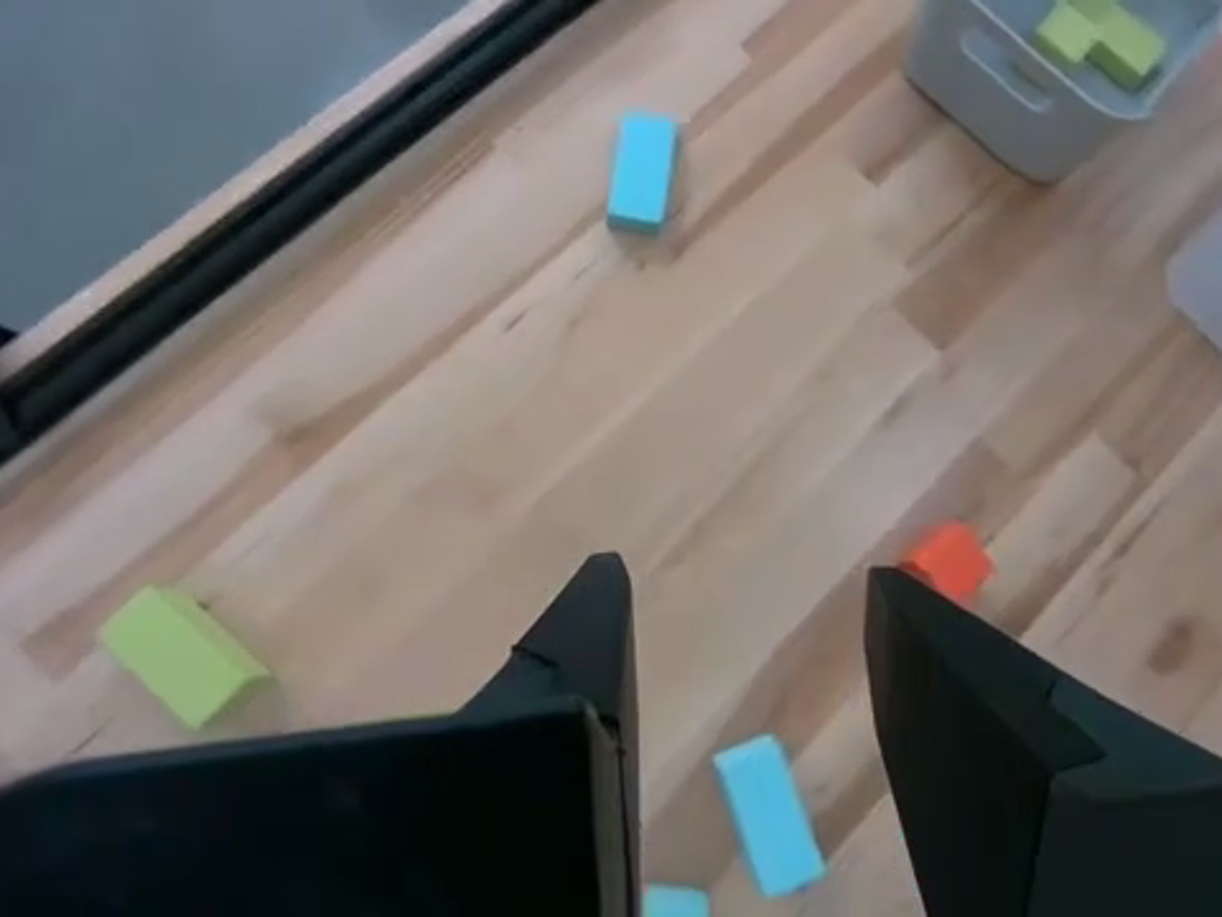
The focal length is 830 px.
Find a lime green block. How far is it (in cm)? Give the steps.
Position in the image: (166, 640)
Endpoints: (129, 601), (230, 702)
Apparent size = √((230 − 129)² + (702 − 601)²) = 143 px
Real size ≈ 5.9 cm
Depth = focal length × real size / apparent size = 830 × 5.9 / 143 = 34.2 cm
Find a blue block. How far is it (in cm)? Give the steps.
Position in the image: (757, 778)
Endpoints: (740, 827), (802, 805)
Apparent size = √((802 − 740)² + (827 − 805)²) = 66 px
Real size ≈ 2.9 cm
Depth = focal length × real size / apparent size = 830 × 2.9 / 66 = 36.5 cm
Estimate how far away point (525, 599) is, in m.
0.39
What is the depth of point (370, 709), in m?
0.37
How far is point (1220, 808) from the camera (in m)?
0.04
